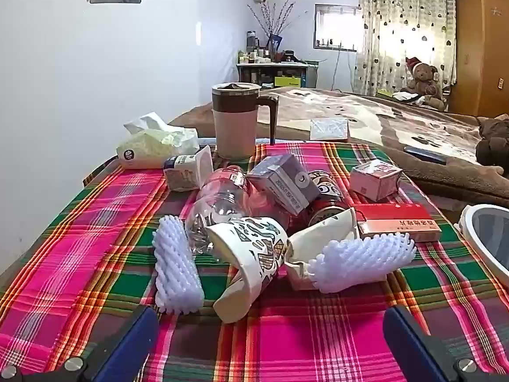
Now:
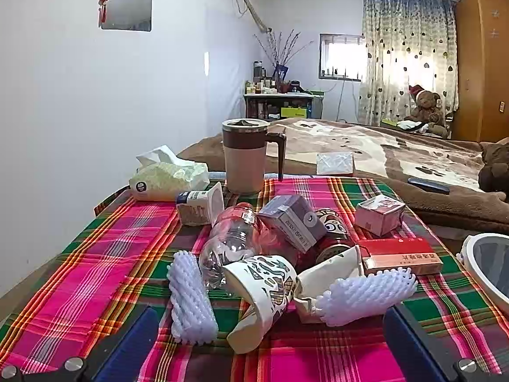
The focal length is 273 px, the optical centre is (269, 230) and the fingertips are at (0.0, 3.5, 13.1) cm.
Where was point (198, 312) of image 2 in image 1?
[183, 279]
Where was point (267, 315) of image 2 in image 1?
[255, 280]
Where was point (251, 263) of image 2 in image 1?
[238, 224]
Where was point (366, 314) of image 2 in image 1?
[362, 280]
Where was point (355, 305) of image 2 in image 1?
[351, 270]
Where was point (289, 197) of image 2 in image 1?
[280, 157]
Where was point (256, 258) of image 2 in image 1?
[244, 220]
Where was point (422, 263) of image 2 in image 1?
[420, 230]
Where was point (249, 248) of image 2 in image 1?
[239, 211]
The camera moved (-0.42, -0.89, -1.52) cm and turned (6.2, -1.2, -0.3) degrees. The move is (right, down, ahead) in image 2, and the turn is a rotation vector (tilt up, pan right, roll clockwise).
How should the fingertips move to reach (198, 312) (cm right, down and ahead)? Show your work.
Same point in image 1: (183, 279)
Lens distortion: small
Without the rotation = (183, 279) rotated by (-6.2, 1.2, 0.3) degrees = (187, 309)
Parallax in x = 187 − 198 = -11 px
Pixels from centre = 187 − 269 = -82 px
Depth = (focal length × move right − pixels from centre × move ahead) ÷ parallax = (273 × (-0.42) − (-82) × (-1.52)) ÷ (-11) = (-114.66 − 124.64) ÷ (-11) = -239.3 ÷ (-11) = 21.8 cm
Right of the camera ≈ -6.0 cm
Down from the camera ≈ 7.0 cm
Offset = (right, down, depth) − fingertips = (-6.0, 7.0, 21.8) − (0.0, 3.5, 13.1) = (-6.0, 3.5, 8.7) cm
Between the fingers? no
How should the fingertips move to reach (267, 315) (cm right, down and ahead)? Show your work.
Same point in image 1: (255, 280)
Lens distortion: small
Without the rotation = (255, 280) rotated by (-6.2, 1.2, 0.3) degrees = (260, 311)
Parallax in x = 260 − 267 = -7 px, too small to triangulate
Depth ≈ 19.0 cm
Right of the camera ≈ -0.2 cm
Down from the camera ≈ 6.1 cm
Offset = (right, down, depth) − fingertips = (-0.2, 6.1, 19.0) − (0.0, 3.5, 13.1) = (-0.2, 2.6, 5.9) cm
Between the fingers? no
